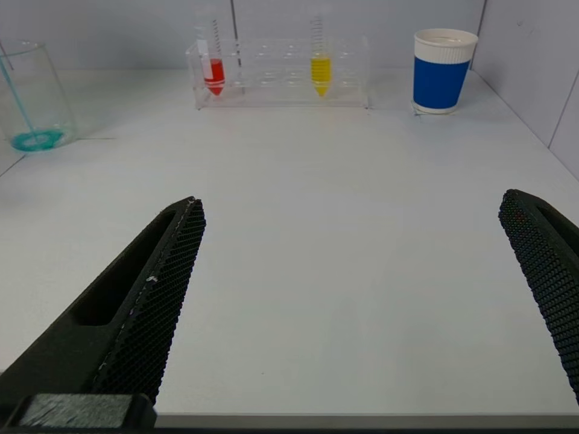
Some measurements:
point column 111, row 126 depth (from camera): 519 mm
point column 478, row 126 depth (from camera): 473 mm
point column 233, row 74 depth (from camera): 579 mm
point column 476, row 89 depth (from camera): 572 mm
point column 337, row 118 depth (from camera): 508 mm
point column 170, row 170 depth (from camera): 421 mm
